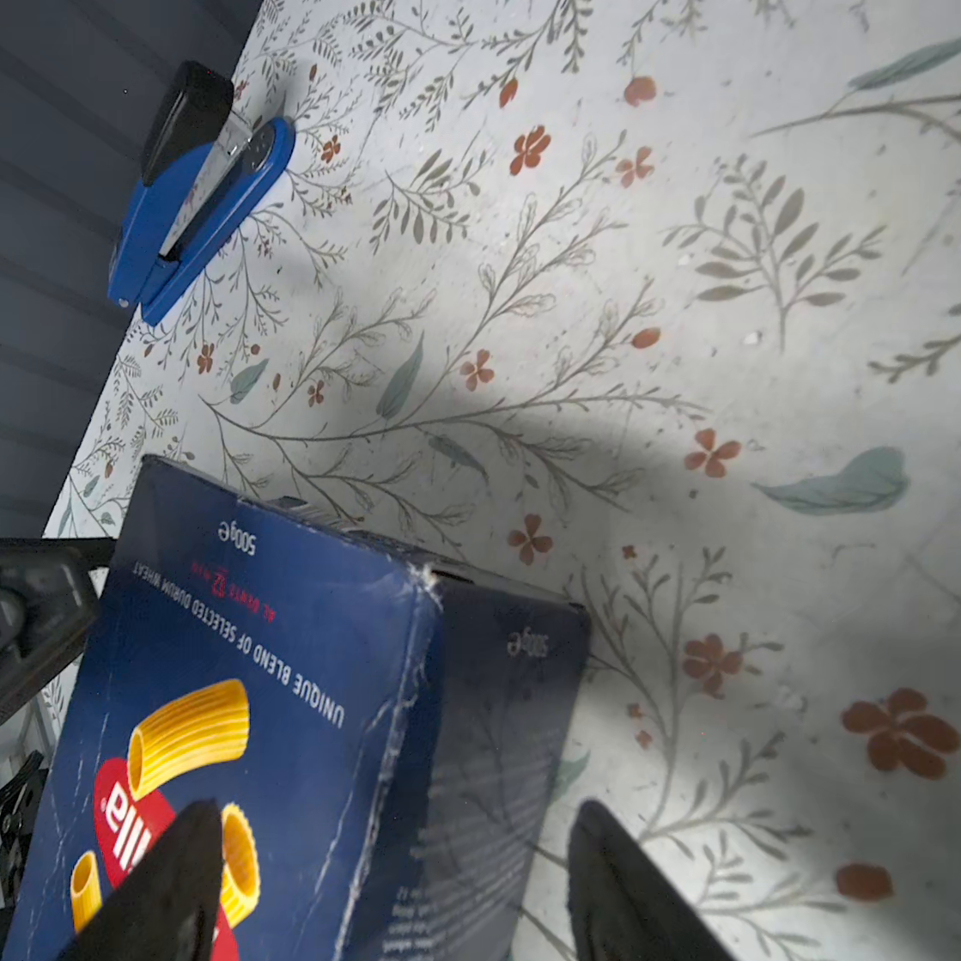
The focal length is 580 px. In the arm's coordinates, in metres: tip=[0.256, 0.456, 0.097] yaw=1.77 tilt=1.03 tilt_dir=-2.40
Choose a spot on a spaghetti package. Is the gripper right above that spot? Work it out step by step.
Spaghetti package: pixel (318, 678)
Spot straight below the gripper: (587, 793)
Error right in the image ≈ -0.027 m
Error up in the image ≈ 0.025 m
Image right, in the arm's axes = (cos(yaw), sin(yaw)) = (cos(1.77), sin(1.77)) = (-0.198, 0.980)
Image up, in the arm's axes = (-sin(yaw), cos(yaw)) = (-0.980, -0.198)
Move = error right × image right + error up × image up = -0.027 × (-0.198, 0.980) + 0.025 × (-0.980, -0.198) = (-0.019, -0.031) m
New position = tip + move = (0.256, 0.456) + (-0.019, -0.031) = (0.237, 0.425) m
Length of the move = √((-0.019)² + (-0.031)²) = 0.036 m
Lined up (within 0.02 m)? 0.036 ≥ 0.02, so no
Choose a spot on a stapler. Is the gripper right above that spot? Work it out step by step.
Stapler: pixel (203, 177)
Spot straight below the gripper: (587, 793)
Error right in the image ≈ -0.172 m
Error up in the image ≈ 0.292 m
Image right, in the arm's axes = (cos(yaw), sin(yaw)) = (cos(1.77), sin(1.77)) = (-0.198, 0.980)
Image up, in the arm's axes = (-sin(yaw), cos(yaw)) = (-0.980, -0.198)
Move = error right × image right + error up × image up = -0.172 × (-0.198, 0.980) + 0.292 × (-0.980, -0.198) = (-0.252, -0.226) m
New position = tip + move = (0.256, 0.456) + (-0.252, -0.226) = (0.004, 0.230) m
Length of the move = √((-0.252)² + (-0.226)²) = 0.338 m
Lined up (within 0.02 m)? 0.338 ≥ 0.02, so no
